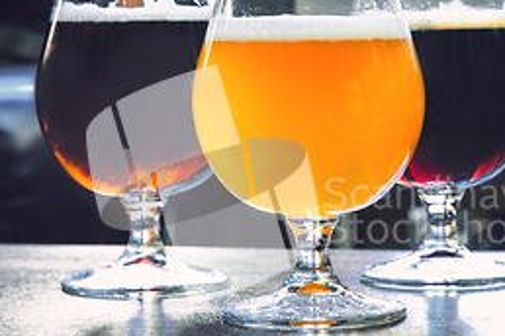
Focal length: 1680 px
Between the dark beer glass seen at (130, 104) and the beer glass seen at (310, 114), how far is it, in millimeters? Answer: About 124 mm.
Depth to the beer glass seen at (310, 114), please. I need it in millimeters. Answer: About 669 mm.
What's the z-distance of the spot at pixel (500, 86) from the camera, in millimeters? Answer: About 796 mm.
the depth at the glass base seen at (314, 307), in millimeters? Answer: About 684 mm.
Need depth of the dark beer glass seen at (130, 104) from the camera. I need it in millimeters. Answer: About 761 mm.
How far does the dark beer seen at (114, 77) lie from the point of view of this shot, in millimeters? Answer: About 762 mm.
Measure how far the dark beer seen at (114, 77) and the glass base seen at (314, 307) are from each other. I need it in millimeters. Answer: About 156 mm.
